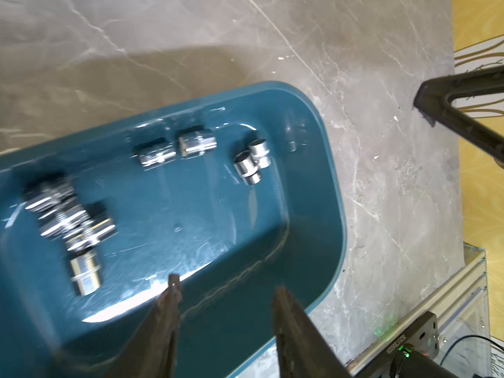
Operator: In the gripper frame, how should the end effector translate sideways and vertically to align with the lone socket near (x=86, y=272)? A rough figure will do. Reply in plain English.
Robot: The gripper should go 9 centimeters left and 4 centimeters down.
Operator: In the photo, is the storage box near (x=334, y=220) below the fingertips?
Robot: No.
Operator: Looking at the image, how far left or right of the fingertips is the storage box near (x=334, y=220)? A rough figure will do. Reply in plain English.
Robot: About 9 centimeters right.
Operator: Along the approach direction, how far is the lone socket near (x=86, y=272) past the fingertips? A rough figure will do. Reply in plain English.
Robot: About 5 centimeters.
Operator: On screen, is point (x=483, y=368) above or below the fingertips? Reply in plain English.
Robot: In the photo, point (x=483, y=368) is below the fingertips.
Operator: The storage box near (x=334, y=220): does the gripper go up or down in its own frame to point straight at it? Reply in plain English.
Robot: Shift down.
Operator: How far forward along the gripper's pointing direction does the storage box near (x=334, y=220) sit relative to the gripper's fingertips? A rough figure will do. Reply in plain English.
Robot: 9 centimeters along the approach axis.
